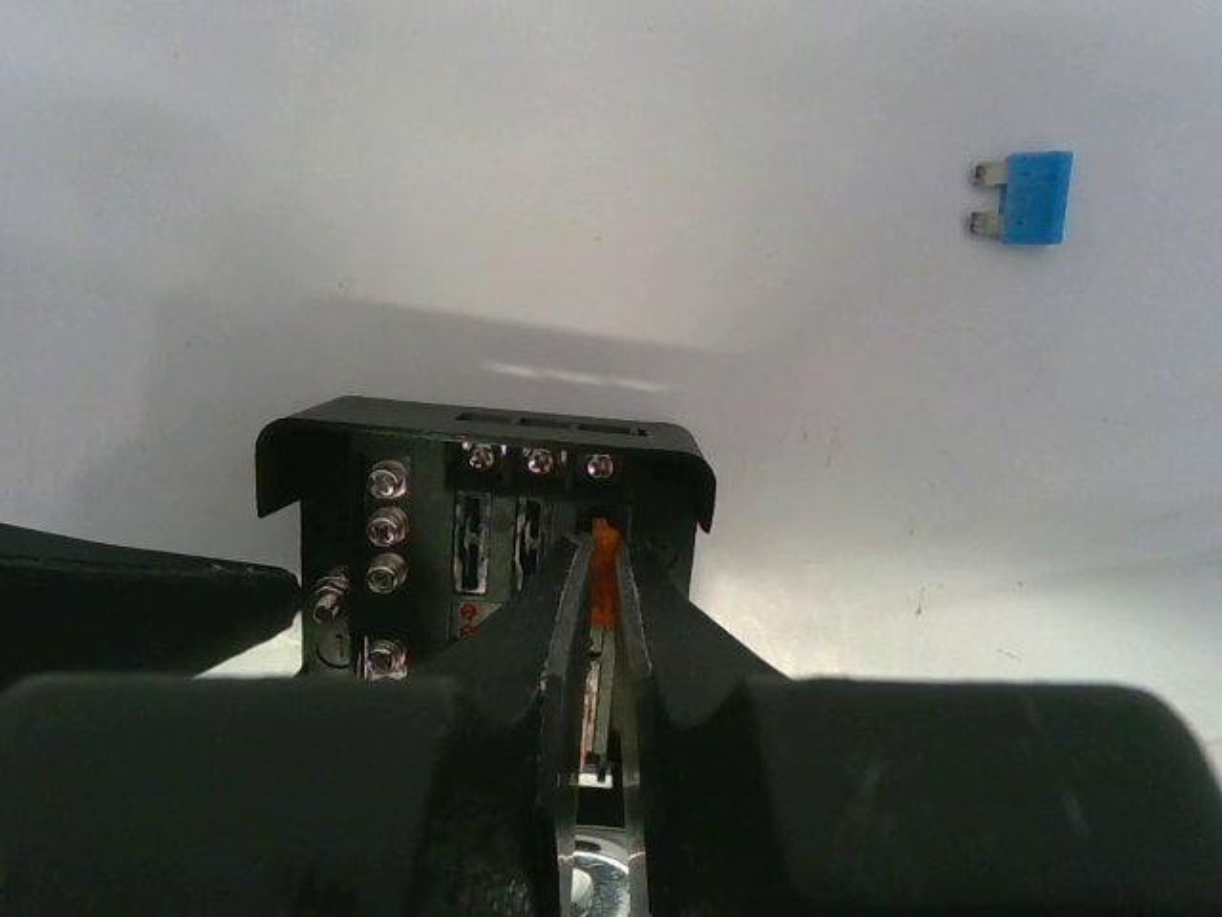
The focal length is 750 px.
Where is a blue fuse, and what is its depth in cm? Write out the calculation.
Position in the image: (1033, 180)
Edges: (1021, 153), (1021, 243)
Apparent size = 243 - 153 = 90 px
Actual size ≈ 1.8 cm
Depth = focal length * actual size / apparent size = 750 * 1.8 / 90 = 15.0 cm
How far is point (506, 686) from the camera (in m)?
0.075
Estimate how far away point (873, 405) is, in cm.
17.0
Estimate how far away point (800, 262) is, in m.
0.163
